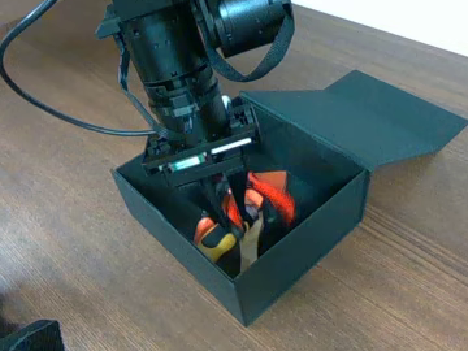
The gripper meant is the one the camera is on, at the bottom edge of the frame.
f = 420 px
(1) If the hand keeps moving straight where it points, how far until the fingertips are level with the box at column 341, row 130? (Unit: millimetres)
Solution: About 413 mm.
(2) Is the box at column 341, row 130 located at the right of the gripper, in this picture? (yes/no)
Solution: Yes.
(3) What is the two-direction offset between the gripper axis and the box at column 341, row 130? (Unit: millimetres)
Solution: 85 mm right / 73 mm down.
